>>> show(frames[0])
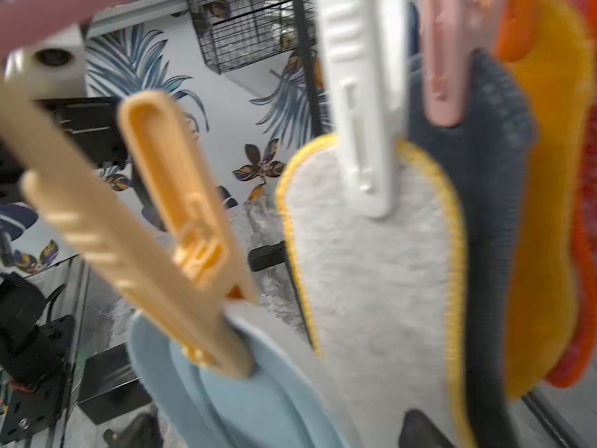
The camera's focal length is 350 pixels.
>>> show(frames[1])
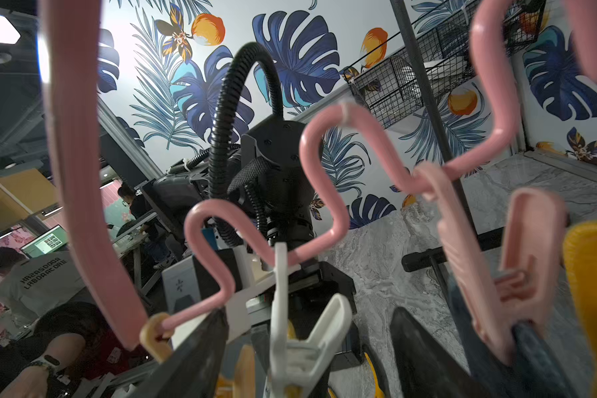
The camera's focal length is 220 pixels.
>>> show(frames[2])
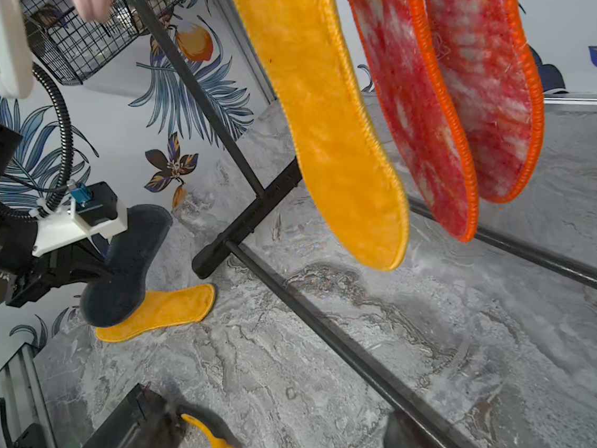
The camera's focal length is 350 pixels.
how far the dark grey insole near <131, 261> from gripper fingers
about 0.413 m
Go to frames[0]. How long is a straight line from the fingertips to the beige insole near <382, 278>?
about 0.050 m
